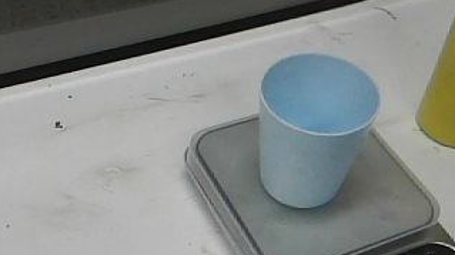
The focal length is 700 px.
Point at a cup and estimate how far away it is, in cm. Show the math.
Pixel: (318, 100)
Edge pixels: (312, 207), (322, 55)
Size in the image = sqrt((322 - 312)**2 + (207 - 55)**2) = 152 px
True size ~ 10.0 cm
Depth = focal length * true size / size in the image = 700 * 10.0 / 152 = 46.1 cm
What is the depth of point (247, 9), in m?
0.661
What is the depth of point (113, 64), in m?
0.625
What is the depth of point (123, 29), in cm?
61.1
